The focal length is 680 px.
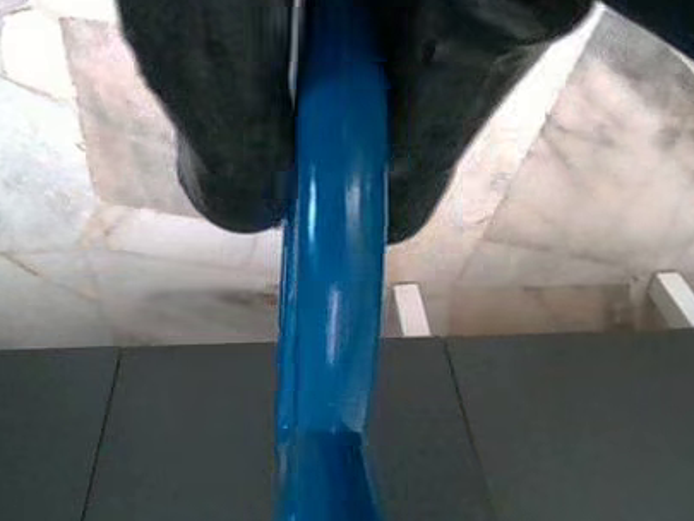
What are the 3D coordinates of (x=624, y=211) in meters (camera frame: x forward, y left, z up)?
(1.016, -0.398, 0.071)

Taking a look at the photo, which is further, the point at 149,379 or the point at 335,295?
the point at 149,379

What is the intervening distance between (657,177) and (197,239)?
0.65m

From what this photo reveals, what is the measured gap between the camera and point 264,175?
0.08 meters

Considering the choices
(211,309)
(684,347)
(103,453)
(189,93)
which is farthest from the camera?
(211,309)

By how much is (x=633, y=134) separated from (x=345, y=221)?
96.7cm

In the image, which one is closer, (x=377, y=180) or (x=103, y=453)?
(x=377, y=180)

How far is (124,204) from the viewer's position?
3.051 feet

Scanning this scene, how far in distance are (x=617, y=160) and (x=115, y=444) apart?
0.74 meters

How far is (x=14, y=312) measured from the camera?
102.9 cm

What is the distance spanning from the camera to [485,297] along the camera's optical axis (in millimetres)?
1081

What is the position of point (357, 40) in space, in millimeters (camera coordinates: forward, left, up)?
(68, -1, 22)

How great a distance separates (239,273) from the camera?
3.348 ft

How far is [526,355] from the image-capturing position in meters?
0.82

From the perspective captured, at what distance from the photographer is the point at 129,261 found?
989 millimetres

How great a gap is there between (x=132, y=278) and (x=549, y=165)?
2.024 feet

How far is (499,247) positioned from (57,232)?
639 mm

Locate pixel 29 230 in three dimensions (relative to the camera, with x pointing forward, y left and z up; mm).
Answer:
(941, 449, 44)

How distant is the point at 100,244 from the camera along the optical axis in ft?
3.17

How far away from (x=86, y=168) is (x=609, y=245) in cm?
76.0

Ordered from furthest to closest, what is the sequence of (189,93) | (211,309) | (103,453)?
(211,309) → (103,453) → (189,93)

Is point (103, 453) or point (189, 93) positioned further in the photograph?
point (103, 453)

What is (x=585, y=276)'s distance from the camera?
1081 mm
